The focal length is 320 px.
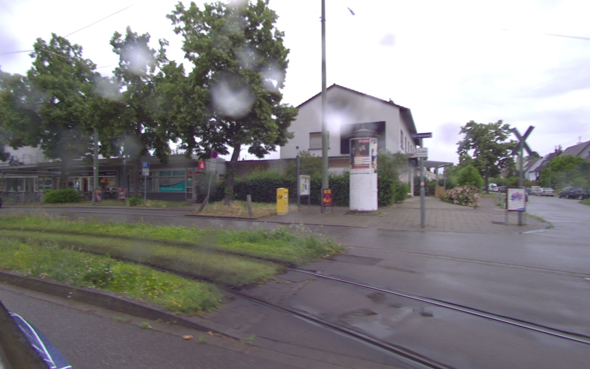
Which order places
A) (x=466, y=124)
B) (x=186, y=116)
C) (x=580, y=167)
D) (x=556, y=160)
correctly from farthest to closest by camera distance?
(x=556, y=160)
(x=580, y=167)
(x=466, y=124)
(x=186, y=116)

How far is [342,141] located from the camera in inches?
1008

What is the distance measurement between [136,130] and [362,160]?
15638mm

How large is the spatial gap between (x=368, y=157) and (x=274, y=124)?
5.35 metres

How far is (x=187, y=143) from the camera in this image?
2060cm

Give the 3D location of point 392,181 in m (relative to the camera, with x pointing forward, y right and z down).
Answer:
(19.64, 6.01, -0.20)

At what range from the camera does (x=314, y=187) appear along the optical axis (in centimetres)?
2120

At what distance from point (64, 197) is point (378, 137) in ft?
80.7

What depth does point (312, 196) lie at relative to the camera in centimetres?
2136

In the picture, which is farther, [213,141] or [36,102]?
[36,102]

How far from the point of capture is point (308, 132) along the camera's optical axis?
88.1 feet

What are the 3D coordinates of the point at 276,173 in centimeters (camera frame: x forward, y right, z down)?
(2498, -147, -84)

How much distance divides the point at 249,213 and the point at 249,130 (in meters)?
4.74

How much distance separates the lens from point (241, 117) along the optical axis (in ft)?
57.1

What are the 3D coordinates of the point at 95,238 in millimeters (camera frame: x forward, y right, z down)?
(8313, -5271, 1394)

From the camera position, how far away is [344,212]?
17348 millimetres

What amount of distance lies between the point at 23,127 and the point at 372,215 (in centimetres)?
2500

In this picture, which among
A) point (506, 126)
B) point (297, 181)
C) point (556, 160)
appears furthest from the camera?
point (556, 160)

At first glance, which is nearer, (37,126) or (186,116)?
(186,116)

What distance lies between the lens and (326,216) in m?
15.6

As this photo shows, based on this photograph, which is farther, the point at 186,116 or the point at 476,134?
the point at 476,134

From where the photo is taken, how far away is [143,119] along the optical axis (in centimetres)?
2282

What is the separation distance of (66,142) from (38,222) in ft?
49.5
